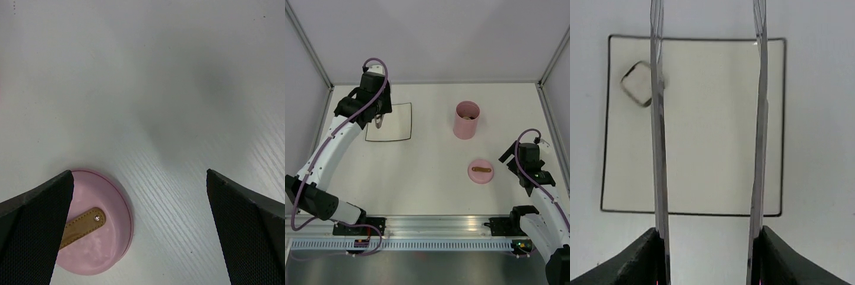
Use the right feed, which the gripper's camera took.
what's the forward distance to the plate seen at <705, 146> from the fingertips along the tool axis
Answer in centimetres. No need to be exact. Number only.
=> 23
